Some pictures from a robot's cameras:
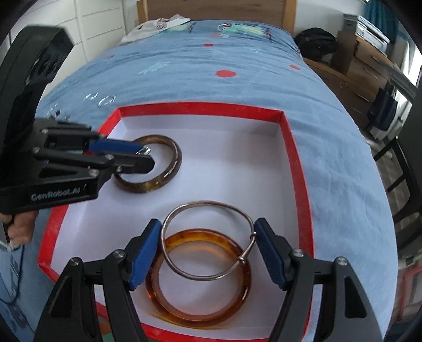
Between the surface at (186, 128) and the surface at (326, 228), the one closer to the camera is the surface at (326, 228).
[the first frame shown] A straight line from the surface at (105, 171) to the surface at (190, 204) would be 7.2cm long.
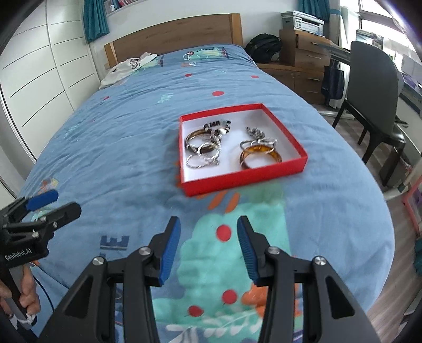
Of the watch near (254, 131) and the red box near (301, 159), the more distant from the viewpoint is the watch.
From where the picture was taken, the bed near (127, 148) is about 35.8cm away.
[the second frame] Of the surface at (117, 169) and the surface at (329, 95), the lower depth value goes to the surface at (117, 169).
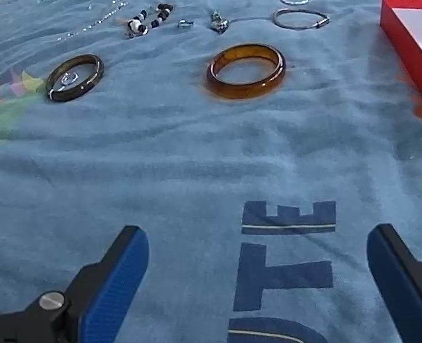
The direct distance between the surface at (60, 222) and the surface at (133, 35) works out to 27.1cm.
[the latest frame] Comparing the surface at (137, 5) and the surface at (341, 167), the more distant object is the surface at (137, 5).
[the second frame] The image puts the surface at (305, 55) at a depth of 103.9cm.
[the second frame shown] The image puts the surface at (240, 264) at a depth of 17.7cm.
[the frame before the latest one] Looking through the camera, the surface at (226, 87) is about 55.3cm away.
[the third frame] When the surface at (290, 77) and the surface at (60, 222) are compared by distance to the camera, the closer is the surface at (60, 222).
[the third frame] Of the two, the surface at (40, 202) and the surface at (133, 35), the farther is the surface at (133, 35).
